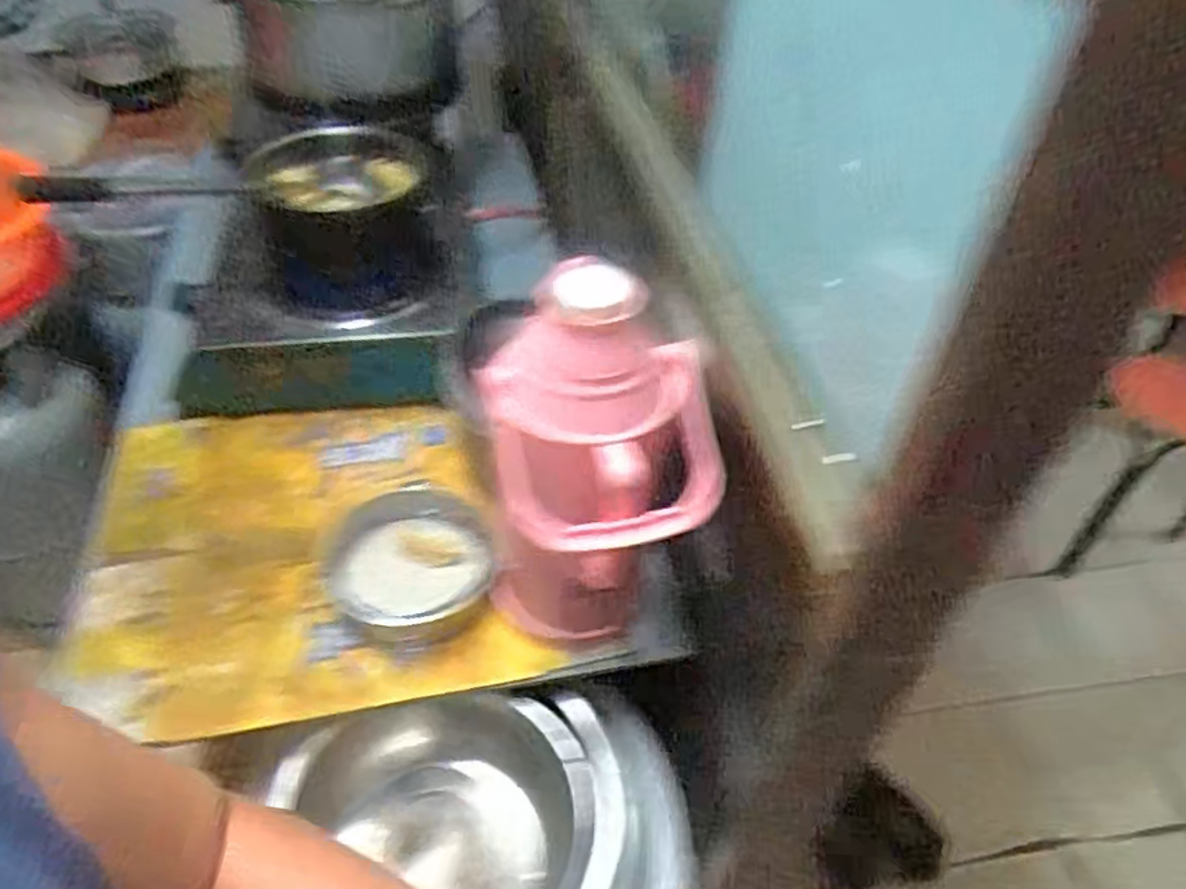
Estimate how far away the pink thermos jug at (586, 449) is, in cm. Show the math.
Endpoints: (574, 256), (617, 634)
True size ≈ 31.8 cm
Size in the image = sqrt((617 - 574)^2 + (634 - 256)^2) = 380 px
Focal length ≈ 820 px
Distance from the camera = focal length * true size / size in the image = 820 * 31.8 / 380 = 68.6 cm
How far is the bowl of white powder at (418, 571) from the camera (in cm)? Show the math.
Endpoints: (325, 563), (493, 563)
True size ≈ 17.2 cm
Size in the image = 493 - 325 = 168 px
Distance from the camera = focal length * true size / size in the image = 820 * 17.2 / 168 = 84.0 cm
